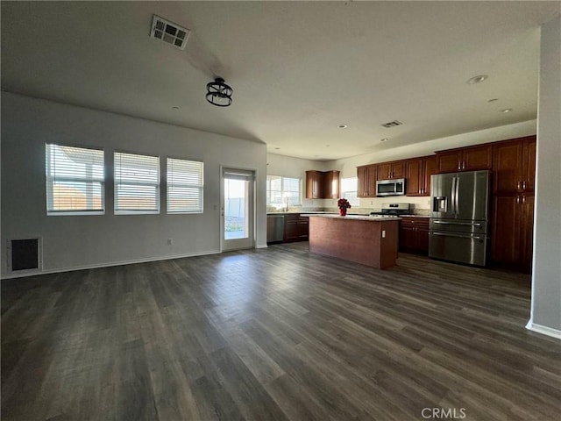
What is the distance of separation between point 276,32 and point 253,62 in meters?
0.55

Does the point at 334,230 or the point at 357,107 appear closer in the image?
the point at 357,107

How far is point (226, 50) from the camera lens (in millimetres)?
2412

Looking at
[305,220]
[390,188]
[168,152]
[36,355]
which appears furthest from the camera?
[305,220]

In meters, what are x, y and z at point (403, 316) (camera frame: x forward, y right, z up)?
(2.42, 1.33, -1.14)

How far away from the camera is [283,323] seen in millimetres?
2258

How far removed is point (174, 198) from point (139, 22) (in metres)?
3.36

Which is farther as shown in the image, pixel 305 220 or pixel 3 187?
pixel 305 220

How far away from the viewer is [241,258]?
4.96 metres

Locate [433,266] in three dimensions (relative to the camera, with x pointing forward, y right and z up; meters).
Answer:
(4.45, 3.03, -1.10)

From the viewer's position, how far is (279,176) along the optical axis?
771 cm

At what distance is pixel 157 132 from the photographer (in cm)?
465

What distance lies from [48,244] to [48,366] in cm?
309

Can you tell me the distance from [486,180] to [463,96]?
190cm

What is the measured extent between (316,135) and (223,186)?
257cm

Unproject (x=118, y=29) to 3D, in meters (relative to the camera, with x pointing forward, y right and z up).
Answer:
(2.14, -1.54, 1.73)

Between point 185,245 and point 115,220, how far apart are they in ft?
4.58

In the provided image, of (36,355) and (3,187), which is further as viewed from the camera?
(3,187)

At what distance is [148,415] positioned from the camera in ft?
4.13

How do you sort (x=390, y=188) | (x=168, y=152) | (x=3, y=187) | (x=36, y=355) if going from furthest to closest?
(x=390, y=188) → (x=168, y=152) → (x=3, y=187) → (x=36, y=355)

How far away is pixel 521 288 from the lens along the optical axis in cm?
325

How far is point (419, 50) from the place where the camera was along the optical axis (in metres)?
2.38

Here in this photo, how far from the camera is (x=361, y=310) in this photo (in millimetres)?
2549
